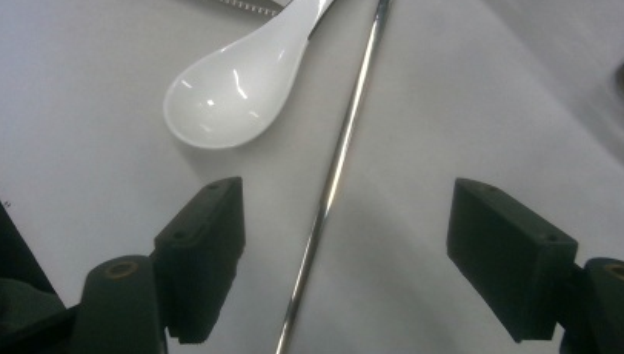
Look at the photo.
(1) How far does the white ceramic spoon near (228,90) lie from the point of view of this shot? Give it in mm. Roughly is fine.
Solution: That's 150 millimeters.
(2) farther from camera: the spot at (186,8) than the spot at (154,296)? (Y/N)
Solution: Y
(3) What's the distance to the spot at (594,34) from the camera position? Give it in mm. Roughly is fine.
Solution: Around 146 millimeters.
